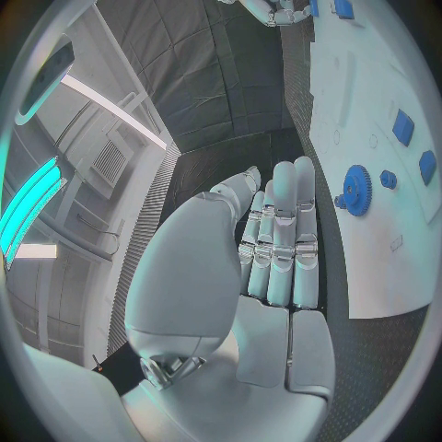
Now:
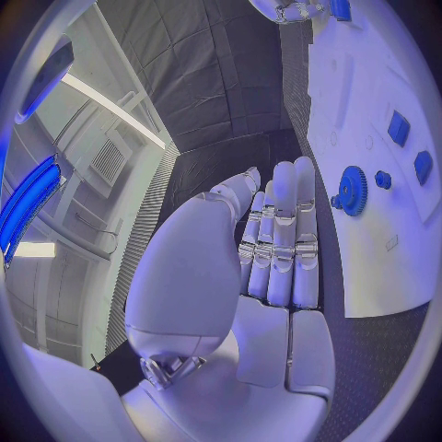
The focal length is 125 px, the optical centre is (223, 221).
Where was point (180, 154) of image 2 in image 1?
[181, 154]
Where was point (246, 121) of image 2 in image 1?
[247, 120]
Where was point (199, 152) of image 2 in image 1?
[200, 152]
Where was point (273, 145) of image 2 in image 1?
[274, 144]
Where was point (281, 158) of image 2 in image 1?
[282, 158]
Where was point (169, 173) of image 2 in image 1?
[171, 174]
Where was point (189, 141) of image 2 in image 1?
[190, 141]
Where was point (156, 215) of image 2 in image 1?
[157, 215]
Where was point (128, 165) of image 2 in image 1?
[129, 166]
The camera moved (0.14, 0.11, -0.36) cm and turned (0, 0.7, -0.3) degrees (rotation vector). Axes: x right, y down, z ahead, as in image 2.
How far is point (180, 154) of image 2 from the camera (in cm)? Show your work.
In image 1: (181, 154)
Lens distortion: too large to triangulate
Estimated depth: about 148.0 cm
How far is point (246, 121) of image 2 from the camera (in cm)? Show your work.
In image 1: (247, 120)
Lens distortion: too large to triangulate
Estimated depth: about 103.3 cm
